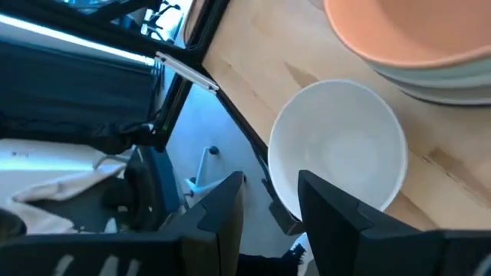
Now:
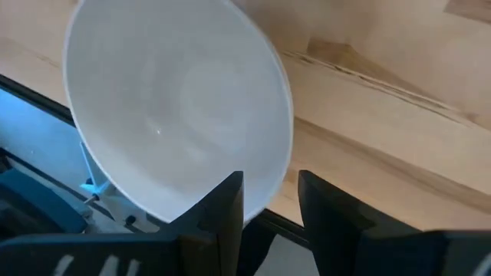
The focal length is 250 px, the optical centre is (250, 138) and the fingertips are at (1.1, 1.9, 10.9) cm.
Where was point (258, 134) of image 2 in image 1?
[369, 189]
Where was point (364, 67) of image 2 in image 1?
[467, 180]
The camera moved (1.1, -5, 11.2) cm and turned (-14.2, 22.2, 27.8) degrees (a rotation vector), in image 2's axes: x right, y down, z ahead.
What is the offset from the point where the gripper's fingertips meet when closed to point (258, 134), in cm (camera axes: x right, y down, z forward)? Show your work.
In image 1: (369, 189)
Lens distortion: small
With the camera's turn undone = (369, 189) rotated by (14.2, -22.2, -27.8) degrees = (262, 93)
Disparity in y = 93 − 134 = -41 px
Pixels from centre = 93 − 138 = -45 px
Depth = (focal length × move down − pixels from centre × move ahead) / disparity = (250 × (-5) − (-45) × 11.2) / (-41) = (-1250 − (-504)) / (-41) = -746 / (-41) = 18.2 cm
Right of the camera = (x − centre x) × depth / focal length = (258 − 250) × 18.2 / 250 = 0.6 cm
Down from the camera = (y − centre y) × depth / focal length = (134 − 138) × 18.2 / 250 = -0.3 cm
Offset = (right, down, depth) − fingertips = (0.6, -0.3, 18.2) − (1.1, 1.9, 10.9) = (-0.5, -2.2, 7.3) cm
Between the fingers? no
